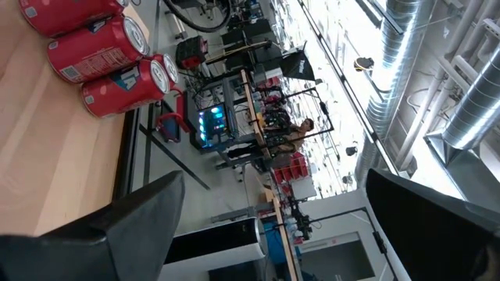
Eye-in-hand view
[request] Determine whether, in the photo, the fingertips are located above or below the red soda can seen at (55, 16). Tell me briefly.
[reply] In the photo, the fingertips are below the red soda can seen at (55, 16).
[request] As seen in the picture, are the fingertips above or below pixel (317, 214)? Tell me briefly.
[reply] In the picture, the fingertips are above pixel (317, 214).
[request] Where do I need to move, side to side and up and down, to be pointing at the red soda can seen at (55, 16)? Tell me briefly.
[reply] The move is 10.5 inches to the left and 3.6 inches up.
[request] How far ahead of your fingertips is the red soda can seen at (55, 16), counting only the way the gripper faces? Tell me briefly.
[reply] About 10.8 inches.
